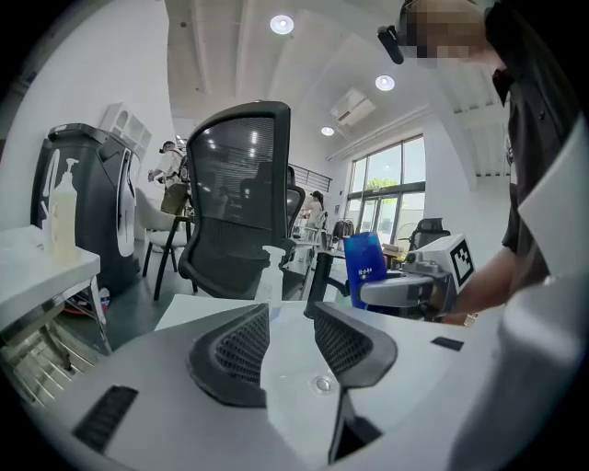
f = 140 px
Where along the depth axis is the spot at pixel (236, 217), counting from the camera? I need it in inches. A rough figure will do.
I'd estimate 17 inches.
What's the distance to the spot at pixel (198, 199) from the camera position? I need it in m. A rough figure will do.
The depth is 0.51 meters.
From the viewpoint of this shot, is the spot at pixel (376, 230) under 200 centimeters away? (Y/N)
N
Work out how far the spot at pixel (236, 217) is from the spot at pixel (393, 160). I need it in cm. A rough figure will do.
My estimate is 560 centimeters.
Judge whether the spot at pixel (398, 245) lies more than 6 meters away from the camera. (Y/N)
N
